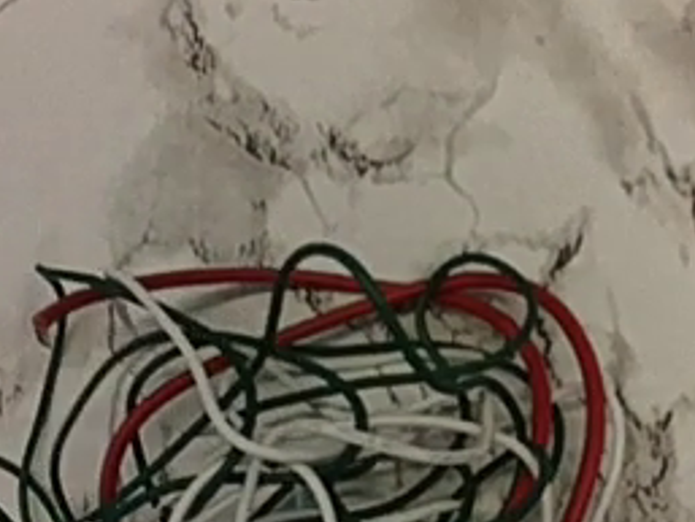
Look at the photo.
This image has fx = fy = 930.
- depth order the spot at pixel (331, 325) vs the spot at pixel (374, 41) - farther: the spot at pixel (374, 41)
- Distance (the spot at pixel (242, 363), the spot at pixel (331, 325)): 2cm
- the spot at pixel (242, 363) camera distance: 18cm
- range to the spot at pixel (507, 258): 18cm
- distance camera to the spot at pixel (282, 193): 20cm
